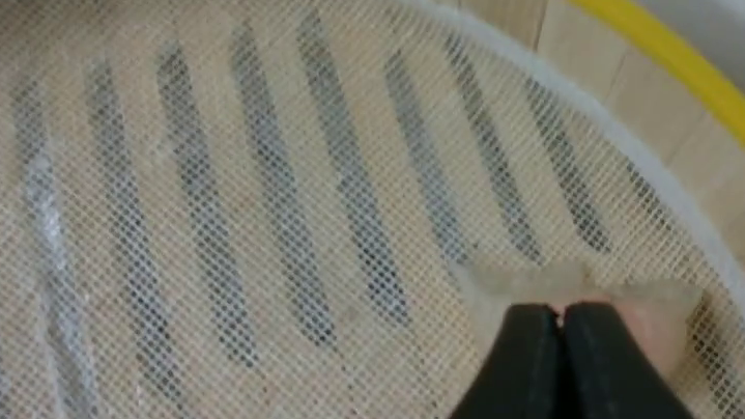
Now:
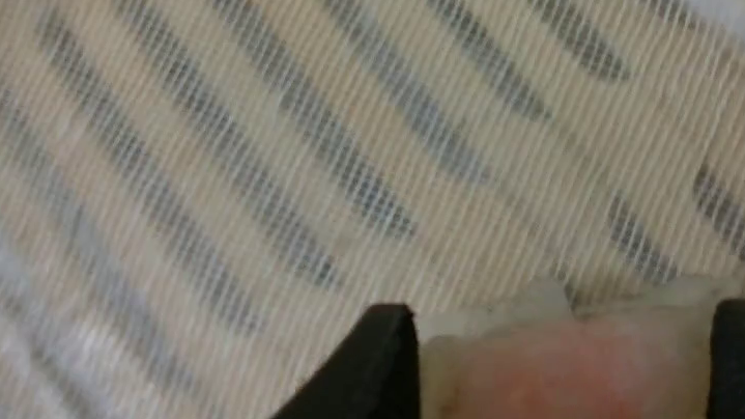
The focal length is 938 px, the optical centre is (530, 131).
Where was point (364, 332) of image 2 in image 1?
on the gripper
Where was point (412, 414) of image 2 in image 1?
on the gripper
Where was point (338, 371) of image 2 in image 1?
on the gripper
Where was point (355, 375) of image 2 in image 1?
on the gripper
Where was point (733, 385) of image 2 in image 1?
on the gripper
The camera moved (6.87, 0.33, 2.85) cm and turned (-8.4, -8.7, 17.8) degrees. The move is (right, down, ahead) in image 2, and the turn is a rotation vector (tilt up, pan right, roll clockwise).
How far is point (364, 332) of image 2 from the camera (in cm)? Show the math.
Same point in image 1: it moves with the camera, so can't triangulate
Depth ≈ 10.6 cm
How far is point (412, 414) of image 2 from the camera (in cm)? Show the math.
Same point in image 1: it moves with the camera, so can't triangulate
Depth ≈ 11.0 cm
